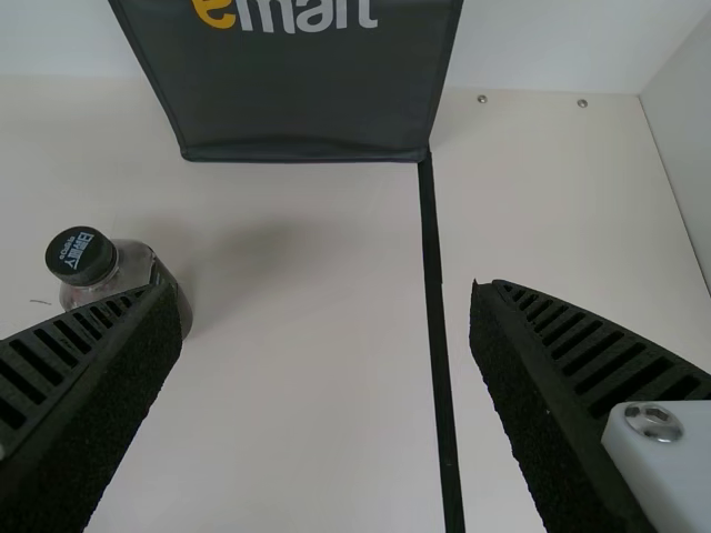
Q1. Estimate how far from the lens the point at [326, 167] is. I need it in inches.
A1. Close to 21 in.

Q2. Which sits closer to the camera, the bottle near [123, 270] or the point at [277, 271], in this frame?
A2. I'd say the bottle near [123, 270].

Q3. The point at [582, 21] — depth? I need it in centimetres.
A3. Roughly 51 cm.

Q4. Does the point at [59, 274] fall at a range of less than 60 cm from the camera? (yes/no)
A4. Yes.

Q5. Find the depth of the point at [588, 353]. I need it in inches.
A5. Maybe 3 in.

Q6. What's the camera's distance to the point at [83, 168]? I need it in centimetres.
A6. I'd estimate 52 cm.

